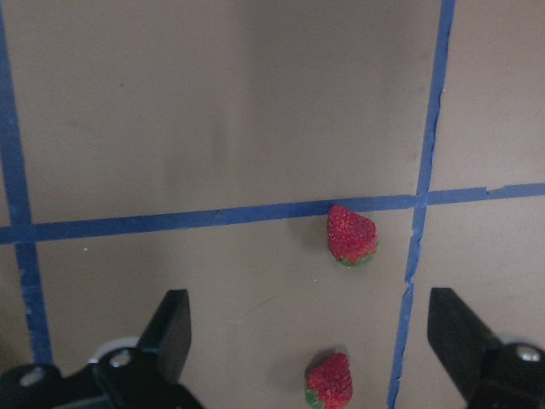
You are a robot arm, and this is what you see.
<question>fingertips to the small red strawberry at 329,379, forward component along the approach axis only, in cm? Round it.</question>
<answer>9</answer>
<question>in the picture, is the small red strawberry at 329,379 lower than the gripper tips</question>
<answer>yes</answer>
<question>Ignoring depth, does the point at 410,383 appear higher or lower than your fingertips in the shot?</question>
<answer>lower</answer>
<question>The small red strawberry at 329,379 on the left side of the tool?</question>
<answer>no</answer>
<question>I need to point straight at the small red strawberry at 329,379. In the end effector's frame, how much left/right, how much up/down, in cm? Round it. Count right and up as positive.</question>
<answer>[2, -10]</answer>
